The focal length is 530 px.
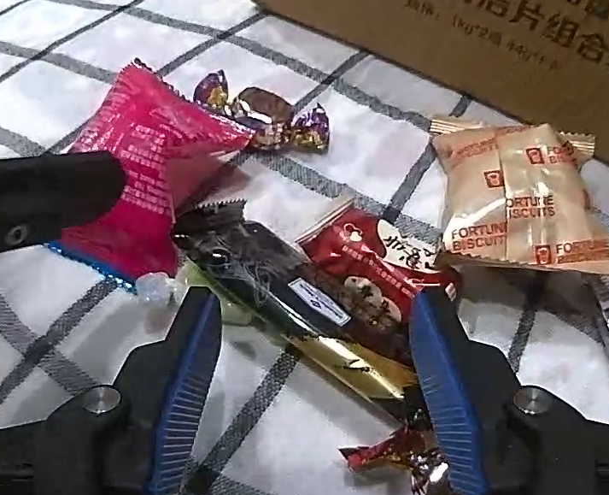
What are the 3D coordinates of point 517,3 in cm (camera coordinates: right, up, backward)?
(8.5, 9.4, -18.1)

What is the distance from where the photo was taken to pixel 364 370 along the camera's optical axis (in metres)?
0.13

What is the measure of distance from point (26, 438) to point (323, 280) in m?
0.10

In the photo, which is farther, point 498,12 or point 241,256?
point 498,12

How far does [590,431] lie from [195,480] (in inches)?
3.93

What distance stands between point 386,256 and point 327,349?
35 mm

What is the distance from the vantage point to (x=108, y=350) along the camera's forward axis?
14.8 centimetres

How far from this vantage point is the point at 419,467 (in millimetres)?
126

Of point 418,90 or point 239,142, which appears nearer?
point 239,142

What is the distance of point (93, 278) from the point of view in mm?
160

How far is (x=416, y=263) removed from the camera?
15.4 centimetres

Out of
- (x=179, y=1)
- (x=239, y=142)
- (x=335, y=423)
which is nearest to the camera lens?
(x=335, y=423)

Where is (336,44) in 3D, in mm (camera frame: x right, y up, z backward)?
(15, 98, -242)

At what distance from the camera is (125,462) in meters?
0.07

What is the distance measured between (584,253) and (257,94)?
131 mm

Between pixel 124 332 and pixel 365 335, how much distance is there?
7.1 cm

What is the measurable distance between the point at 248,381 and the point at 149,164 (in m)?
0.07

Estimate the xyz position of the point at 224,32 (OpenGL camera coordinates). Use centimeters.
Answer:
(-4.0, 10.3, -23.9)

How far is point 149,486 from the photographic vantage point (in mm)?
68

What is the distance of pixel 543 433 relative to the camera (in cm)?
7.2

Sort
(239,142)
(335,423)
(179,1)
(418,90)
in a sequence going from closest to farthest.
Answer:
(335,423), (239,142), (418,90), (179,1)

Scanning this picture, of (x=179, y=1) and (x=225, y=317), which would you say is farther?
(x=179, y=1)

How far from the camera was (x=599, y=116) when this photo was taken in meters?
0.20
